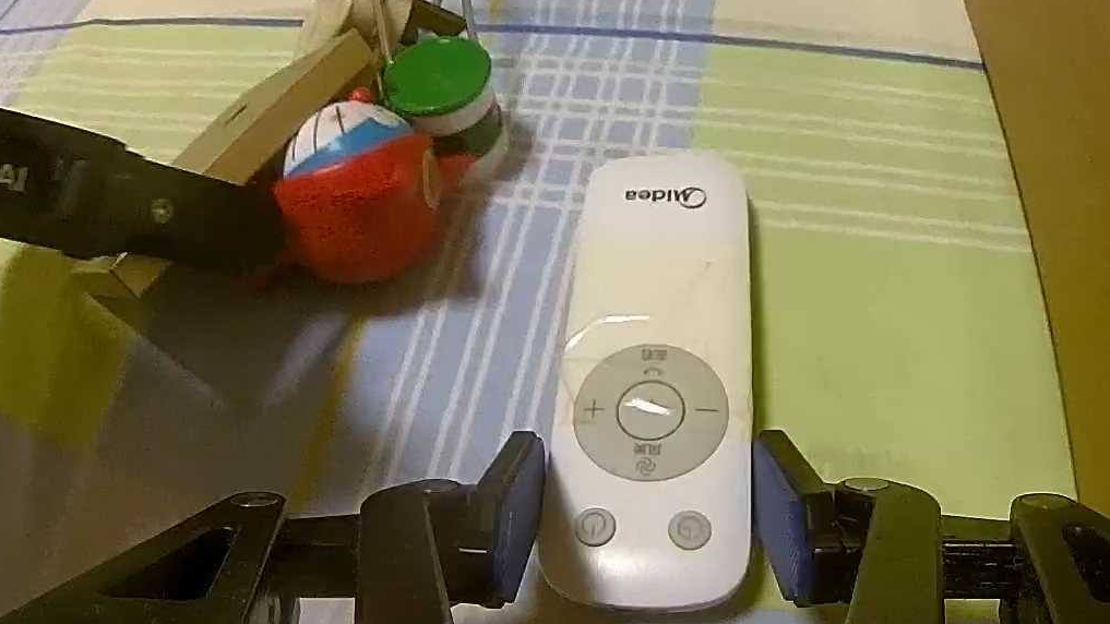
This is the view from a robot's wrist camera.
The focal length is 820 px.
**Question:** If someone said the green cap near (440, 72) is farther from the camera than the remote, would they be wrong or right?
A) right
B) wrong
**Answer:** A

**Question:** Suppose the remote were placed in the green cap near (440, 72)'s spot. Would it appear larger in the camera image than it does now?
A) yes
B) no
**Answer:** B

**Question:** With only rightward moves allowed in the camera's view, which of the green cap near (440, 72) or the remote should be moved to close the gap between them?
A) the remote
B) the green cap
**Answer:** B

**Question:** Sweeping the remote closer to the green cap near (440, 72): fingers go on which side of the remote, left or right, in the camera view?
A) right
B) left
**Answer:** A

